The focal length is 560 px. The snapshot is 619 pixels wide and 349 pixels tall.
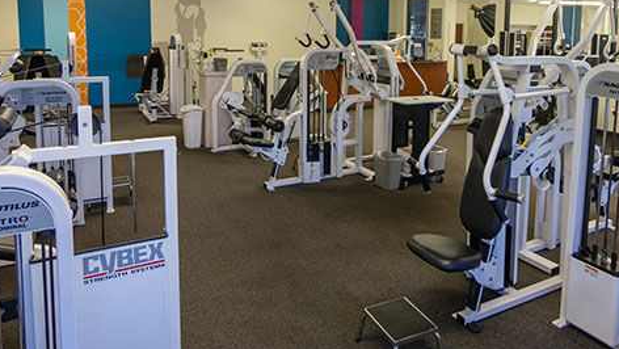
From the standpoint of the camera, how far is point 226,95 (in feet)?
24.6

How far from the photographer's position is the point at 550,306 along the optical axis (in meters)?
3.42

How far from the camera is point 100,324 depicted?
90.6 inches

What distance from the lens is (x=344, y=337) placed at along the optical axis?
3.16m

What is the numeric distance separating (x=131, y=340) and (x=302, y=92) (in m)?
4.08

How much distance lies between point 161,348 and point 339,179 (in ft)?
13.9

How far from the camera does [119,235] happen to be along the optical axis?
473cm

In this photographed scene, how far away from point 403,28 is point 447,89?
539 centimetres

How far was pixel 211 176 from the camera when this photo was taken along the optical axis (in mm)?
6651

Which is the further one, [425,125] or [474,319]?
[425,125]

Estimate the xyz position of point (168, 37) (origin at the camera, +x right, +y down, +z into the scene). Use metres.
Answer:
(-2.85, -2.80, 11.64)

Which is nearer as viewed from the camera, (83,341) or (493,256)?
(83,341)

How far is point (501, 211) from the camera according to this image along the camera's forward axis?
3036 mm

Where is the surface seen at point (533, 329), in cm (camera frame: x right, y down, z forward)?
(129, 89, 316)

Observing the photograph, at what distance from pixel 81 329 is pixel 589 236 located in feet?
12.6

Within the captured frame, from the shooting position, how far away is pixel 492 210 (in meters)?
3.05

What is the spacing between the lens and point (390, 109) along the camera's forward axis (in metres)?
6.16

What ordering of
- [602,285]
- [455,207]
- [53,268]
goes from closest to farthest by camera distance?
1. [53,268]
2. [602,285]
3. [455,207]

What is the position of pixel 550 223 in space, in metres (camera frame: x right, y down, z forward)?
(1.88, 0.39, 4.25)

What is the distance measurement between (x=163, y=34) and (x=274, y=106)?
529 centimetres

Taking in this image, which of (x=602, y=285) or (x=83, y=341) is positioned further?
(x=602, y=285)

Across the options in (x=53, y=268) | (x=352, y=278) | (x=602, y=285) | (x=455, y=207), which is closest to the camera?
(x=53, y=268)

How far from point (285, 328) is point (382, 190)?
9.65ft
